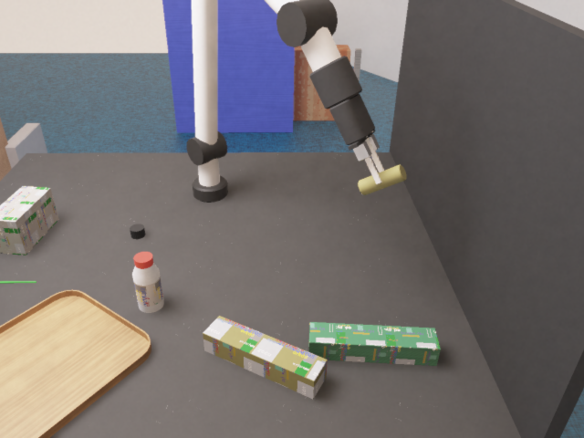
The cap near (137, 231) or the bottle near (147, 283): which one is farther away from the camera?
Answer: The cap.
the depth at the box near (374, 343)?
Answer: About 30.5 in.
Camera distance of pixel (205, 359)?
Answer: About 31.2 in.
